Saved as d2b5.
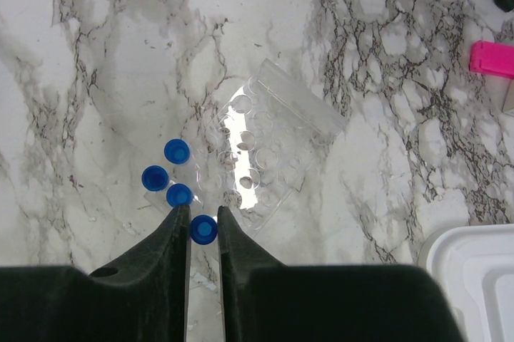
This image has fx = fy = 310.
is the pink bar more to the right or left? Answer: right
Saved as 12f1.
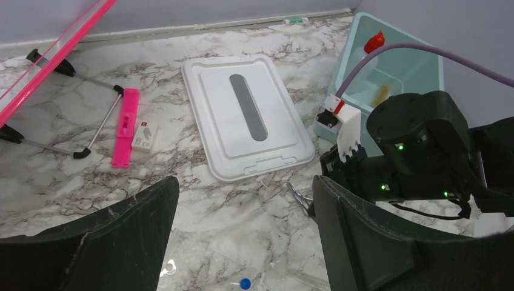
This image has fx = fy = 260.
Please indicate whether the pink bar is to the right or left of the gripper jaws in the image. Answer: left
